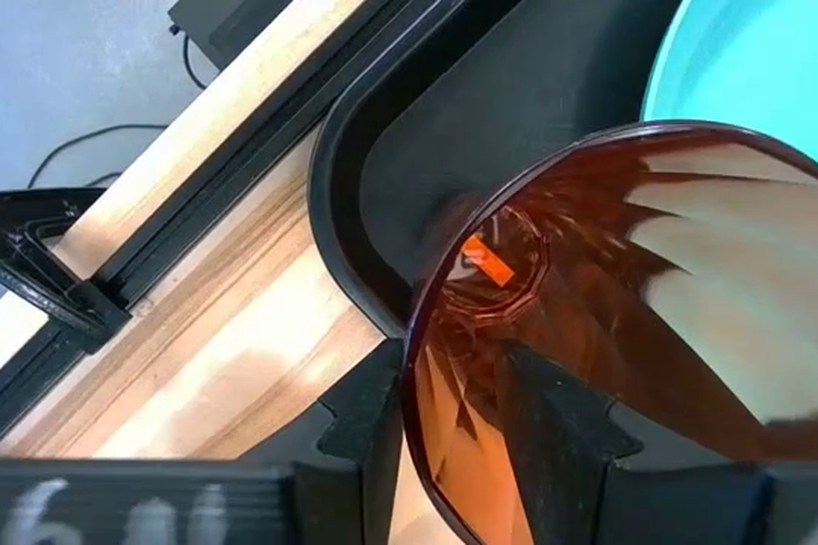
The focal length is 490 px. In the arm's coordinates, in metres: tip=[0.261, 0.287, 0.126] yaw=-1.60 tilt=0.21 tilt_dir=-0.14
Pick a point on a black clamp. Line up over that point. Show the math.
Black clamp: pixel (28, 259)
Where the gripper would land: (426, 278)
Offset right in the image ≈ -0.167 m
Offset up in the image ≈ 0.014 m
Image right, in the arm's axes = (cos(yaw), sin(yaw)) = (cos(-1.60), sin(-1.60)) = (-0.029, -1.000)
Image up, in the arm's axes = (-sin(yaw), cos(yaw)) = (1.000, -0.029)
Move = offset right * image right + offset up * image up = -0.167 * (-0.029, -1.000) + 0.014 * (1.000, -0.029) = (0.019, 0.167) m
Goal = tip + move = (0.261, 0.287) + (0.019, 0.167) = (0.280, 0.454) m
Distance to move = sqrt(0.019^2 + 0.167^2) = 0.168 m
Lined up before moving (within 0.02 m)? 0.168 >= 0.02, so no
